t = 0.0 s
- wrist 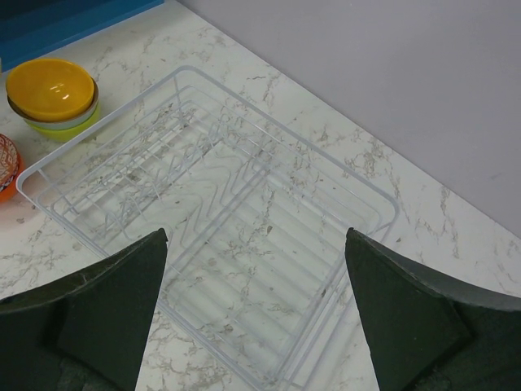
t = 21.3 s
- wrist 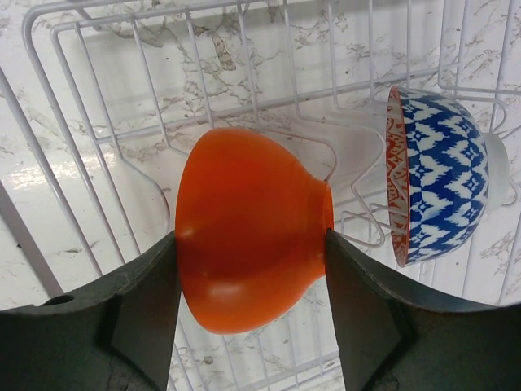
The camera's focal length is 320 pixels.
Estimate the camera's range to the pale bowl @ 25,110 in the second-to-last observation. Roughly 437 mm.
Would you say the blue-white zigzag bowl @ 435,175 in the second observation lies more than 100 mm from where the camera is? yes
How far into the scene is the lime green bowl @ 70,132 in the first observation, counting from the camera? Depth: 483 mm.
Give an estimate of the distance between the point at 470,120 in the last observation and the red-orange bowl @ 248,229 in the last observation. About 134 mm, straight-line.
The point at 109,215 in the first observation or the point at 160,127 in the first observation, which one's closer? The point at 109,215 in the first observation, I think.
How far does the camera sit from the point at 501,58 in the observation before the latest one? Maybe 447 mm.
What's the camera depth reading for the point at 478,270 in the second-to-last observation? Around 546 mm.
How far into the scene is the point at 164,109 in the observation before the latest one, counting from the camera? It's about 603 mm away.
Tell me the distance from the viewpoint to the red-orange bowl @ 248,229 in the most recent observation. Estimated at 133 mm.
